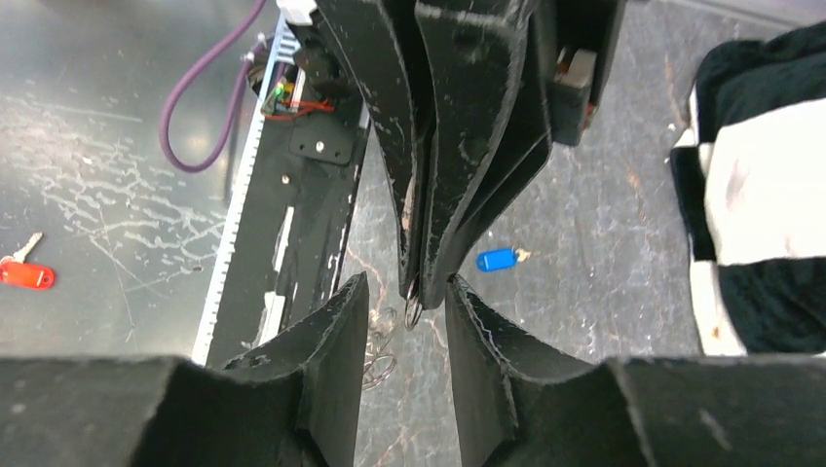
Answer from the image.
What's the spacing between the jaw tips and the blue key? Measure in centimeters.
34.5 centimeters
